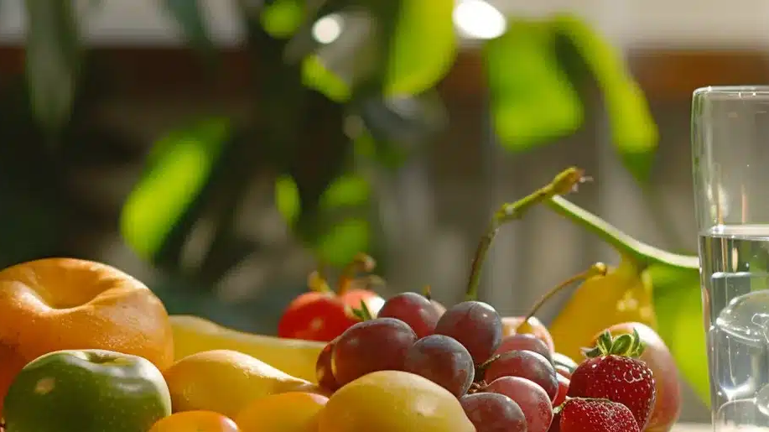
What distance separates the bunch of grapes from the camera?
The distance from the camera to the bunch of grapes is 72cm.

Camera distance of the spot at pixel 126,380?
In this image, the depth of the spot at pixel 126,380 is roughly 70cm.

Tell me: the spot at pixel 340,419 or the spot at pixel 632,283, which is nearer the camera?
Comparing the spot at pixel 340,419 and the spot at pixel 632,283, the smaller distance from the camera belongs to the spot at pixel 340,419.

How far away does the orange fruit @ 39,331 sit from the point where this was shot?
The distance from the camera to the orange fruit @ 39,331 comes out to 76cm.

